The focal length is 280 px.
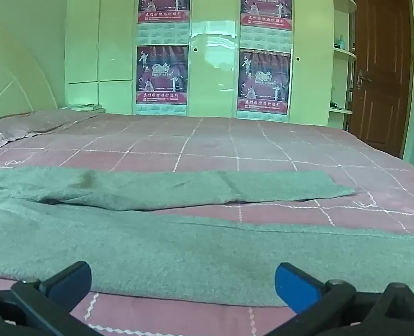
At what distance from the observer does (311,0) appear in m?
1.839

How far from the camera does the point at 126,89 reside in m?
2.083

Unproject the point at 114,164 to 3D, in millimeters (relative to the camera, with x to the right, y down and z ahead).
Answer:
(-232, -12, 697)

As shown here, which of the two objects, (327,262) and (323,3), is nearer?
(327,262)

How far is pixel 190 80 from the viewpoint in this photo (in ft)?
6.752

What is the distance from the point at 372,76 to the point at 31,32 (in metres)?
2.851

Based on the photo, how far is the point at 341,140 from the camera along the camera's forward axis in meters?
1.186

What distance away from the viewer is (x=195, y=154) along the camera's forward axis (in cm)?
79.6

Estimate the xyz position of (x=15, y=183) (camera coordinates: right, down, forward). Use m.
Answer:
(-0.390, 0.023, 0.494)

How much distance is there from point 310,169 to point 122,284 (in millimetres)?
593

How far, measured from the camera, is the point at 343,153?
2.956ft

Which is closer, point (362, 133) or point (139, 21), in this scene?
point (139, 21)

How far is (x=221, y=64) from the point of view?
202.1 centimetres

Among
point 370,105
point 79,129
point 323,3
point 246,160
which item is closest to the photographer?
point 246,160

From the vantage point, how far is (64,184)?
1.657 feet

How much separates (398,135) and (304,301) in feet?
10.334

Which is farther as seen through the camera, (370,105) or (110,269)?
(370,105)

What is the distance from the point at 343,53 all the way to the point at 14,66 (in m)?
2.398

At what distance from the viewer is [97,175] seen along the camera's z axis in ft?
1.962

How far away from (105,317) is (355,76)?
2.797 meters

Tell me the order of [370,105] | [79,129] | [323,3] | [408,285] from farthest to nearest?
[370,105] → [323,3] → [79,129] → [408,285]

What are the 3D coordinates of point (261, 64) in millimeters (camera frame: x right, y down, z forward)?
(411, -771, 2013)

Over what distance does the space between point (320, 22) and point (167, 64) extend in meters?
1.228
